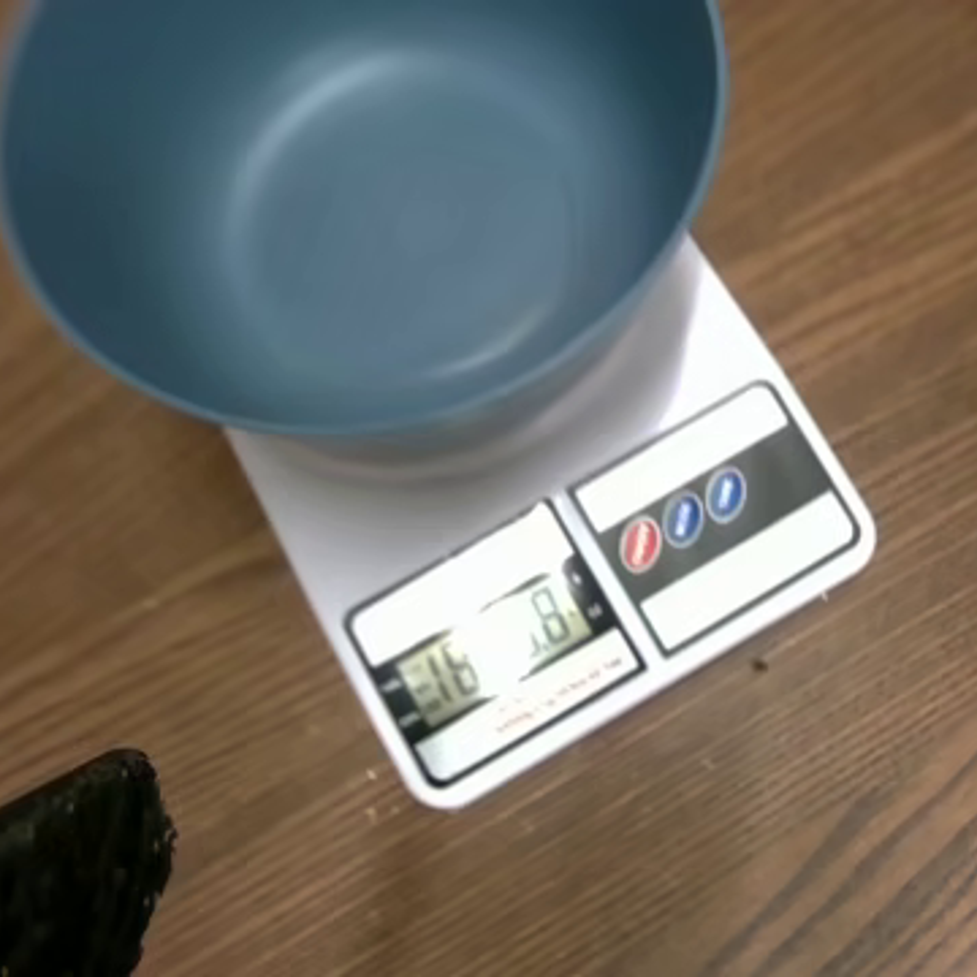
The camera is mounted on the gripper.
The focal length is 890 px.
distance from camera to the scale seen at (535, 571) (mm) ... 253
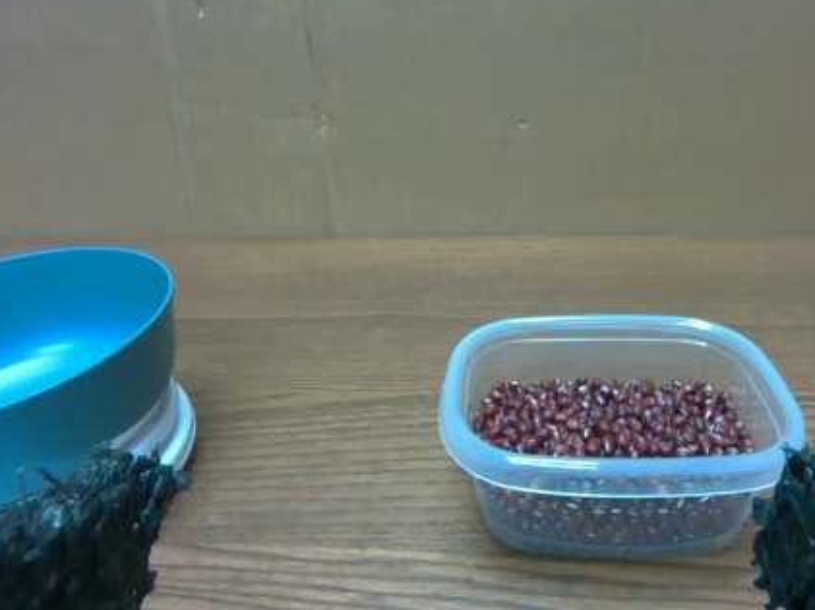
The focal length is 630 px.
distance from camera to the bright blue bowl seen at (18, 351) (mm) ... 375
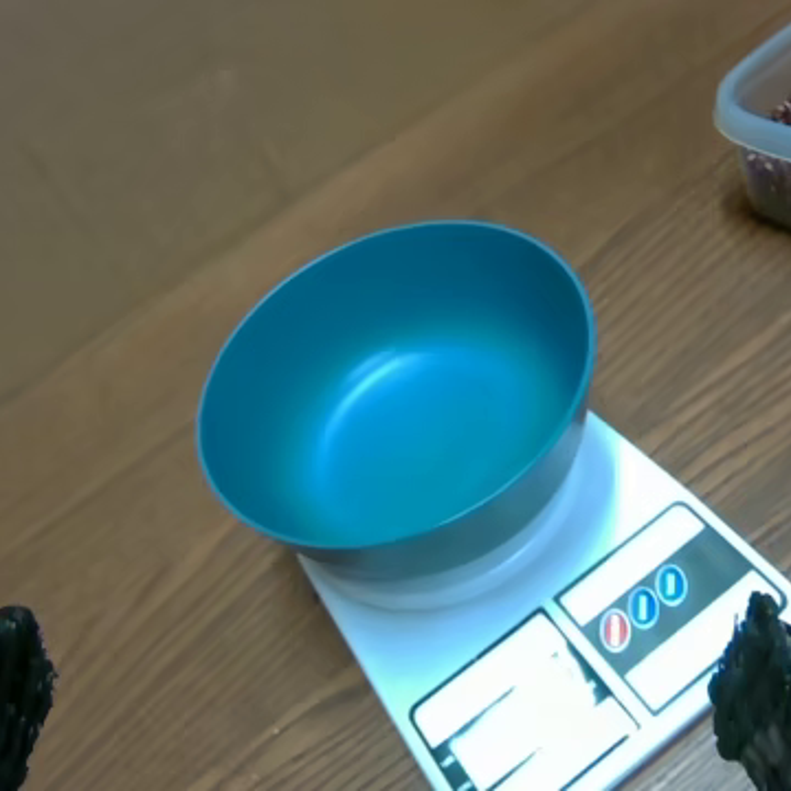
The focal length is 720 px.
distance from camera to the scale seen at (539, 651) (mm) ... 279
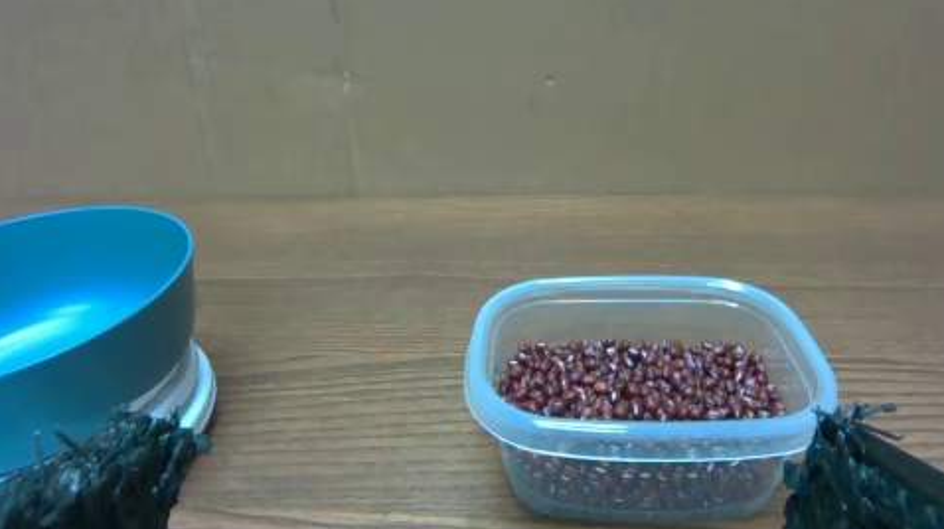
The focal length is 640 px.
distance from camera to the bright blue bowl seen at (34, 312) (mm) ... 375
